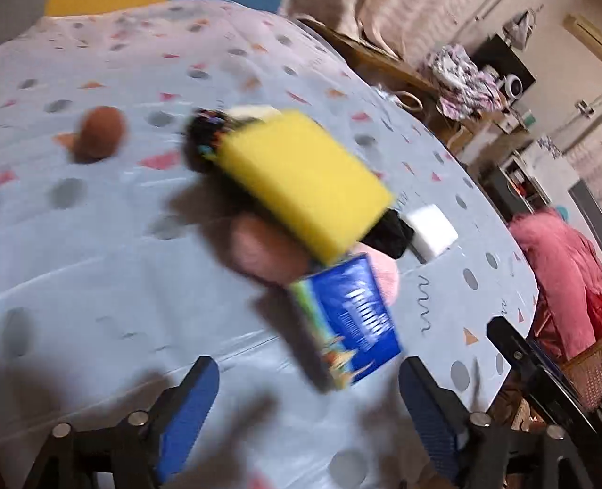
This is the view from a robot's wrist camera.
distance from the white block @ (430, 229) to the blue Tombow box @ (348, 321): 8.0 inches.
distance from the yellow sponge @ (305, 182) to the brown ball @ (100, 133): 6.9 inches.
distance from the point at (242, 120) to the point at (363, 308): 7.5 inches.
distance from the point at (87, 194) to the point at (237, 212): 5.1 inches.
distance from the point at (312, 31) to the point at (76, 178): 34.0 inches.
the point at (242, 120)-the point at (312, 31) closer to camera: The point at (242, 120).
